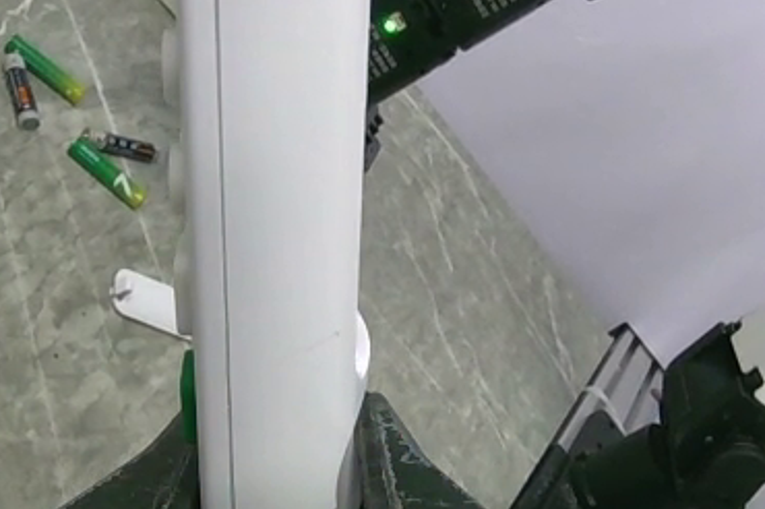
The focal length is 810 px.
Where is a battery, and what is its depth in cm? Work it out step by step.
Pixel: (85, 156)
Endpoints: (73, 141), (141, 204)
Apparent size = √((141 - 73)² + (204 - 141)²) = 93 px
True size ≈ 4.4 cm
Depth = focal length · true size / apparent size = 810 · 4.4 / 93 = 38.3 cm
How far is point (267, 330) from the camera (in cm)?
8.1
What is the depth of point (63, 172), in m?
0.39
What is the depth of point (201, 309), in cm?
8.1
